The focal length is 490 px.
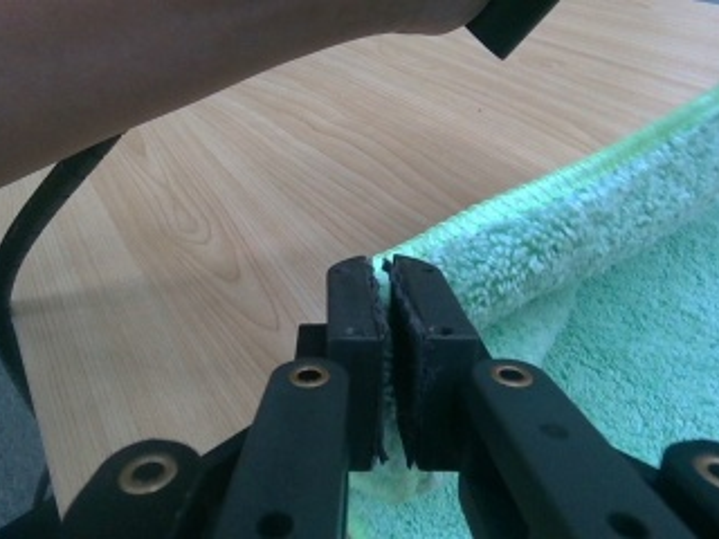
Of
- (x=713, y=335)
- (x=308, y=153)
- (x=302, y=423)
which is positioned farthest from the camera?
(x=308, y=153)

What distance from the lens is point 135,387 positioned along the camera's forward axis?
0.649 ft

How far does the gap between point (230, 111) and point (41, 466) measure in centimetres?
83.3

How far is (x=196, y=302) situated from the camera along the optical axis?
230 mm

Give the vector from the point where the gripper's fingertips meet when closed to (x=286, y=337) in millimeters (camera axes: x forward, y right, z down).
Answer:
(99, -36, 21)

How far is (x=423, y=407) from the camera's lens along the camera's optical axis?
0.260 ft

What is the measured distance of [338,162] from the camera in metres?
0.31

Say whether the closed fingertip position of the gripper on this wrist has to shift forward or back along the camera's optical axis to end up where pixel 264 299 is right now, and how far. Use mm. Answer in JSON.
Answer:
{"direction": "forward", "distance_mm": 116}

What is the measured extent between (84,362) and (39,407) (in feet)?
0.08

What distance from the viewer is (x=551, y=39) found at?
42.6cm

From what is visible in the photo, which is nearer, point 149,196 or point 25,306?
point 25,306

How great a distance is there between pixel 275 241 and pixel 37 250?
13.8 cm

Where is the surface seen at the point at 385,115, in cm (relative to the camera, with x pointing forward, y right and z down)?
(34.7, 1.8, -10.9)

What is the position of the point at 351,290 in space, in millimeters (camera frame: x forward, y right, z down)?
(96, -2, 4)

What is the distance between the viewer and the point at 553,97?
1.144ft

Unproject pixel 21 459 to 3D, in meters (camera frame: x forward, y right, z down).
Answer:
(0.867, -0.626, 0.352)

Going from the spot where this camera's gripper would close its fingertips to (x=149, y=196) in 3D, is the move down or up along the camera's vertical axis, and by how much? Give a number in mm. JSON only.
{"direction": "up", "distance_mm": 54}

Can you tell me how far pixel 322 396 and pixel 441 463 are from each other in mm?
28

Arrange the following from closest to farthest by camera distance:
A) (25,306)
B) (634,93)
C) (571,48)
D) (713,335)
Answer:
(713,335), (25,306), (634,93), (571,48)

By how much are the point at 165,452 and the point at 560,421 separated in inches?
1.95

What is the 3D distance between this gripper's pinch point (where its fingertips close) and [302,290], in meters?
0.12

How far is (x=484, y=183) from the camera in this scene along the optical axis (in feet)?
0.93

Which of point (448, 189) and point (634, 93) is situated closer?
point (448, 189)

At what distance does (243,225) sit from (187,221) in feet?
0.11

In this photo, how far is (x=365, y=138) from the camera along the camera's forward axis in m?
0.33

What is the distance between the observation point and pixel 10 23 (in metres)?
0.12

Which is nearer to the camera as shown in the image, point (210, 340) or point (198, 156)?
point (210, 340)
